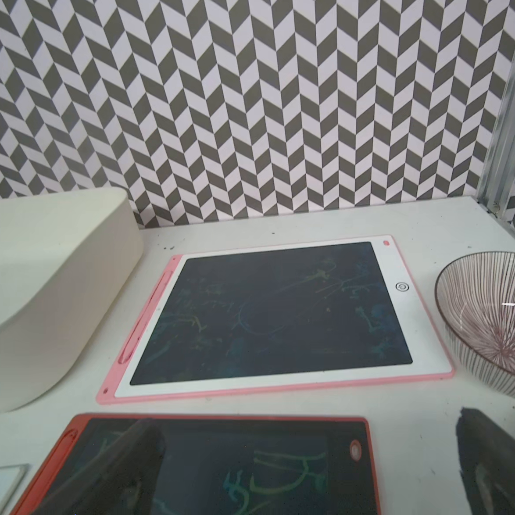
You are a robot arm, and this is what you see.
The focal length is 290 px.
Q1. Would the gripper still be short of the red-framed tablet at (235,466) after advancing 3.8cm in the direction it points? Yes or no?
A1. yes

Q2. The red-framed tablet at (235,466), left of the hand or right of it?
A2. left

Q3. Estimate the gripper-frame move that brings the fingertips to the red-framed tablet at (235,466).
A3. left 3.1cm, down 10.9cm, forward 5.2cm

